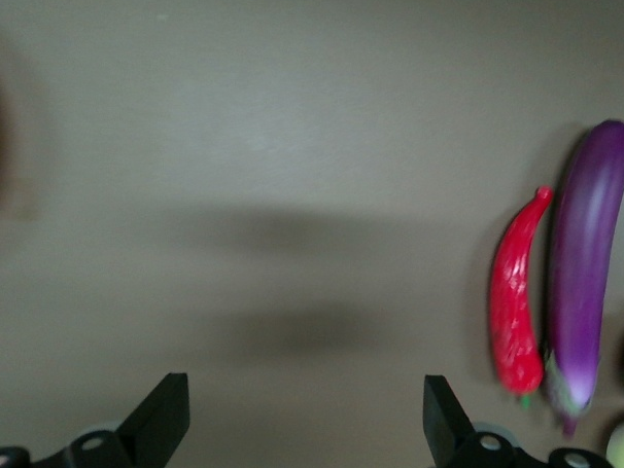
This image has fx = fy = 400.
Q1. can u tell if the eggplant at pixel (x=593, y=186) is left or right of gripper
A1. Right.

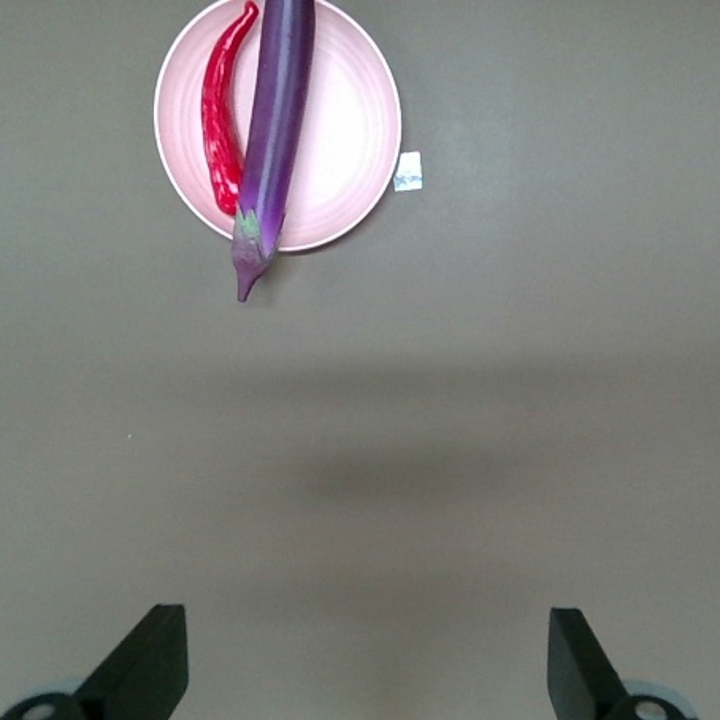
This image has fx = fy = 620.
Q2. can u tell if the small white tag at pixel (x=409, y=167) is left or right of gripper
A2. Right.

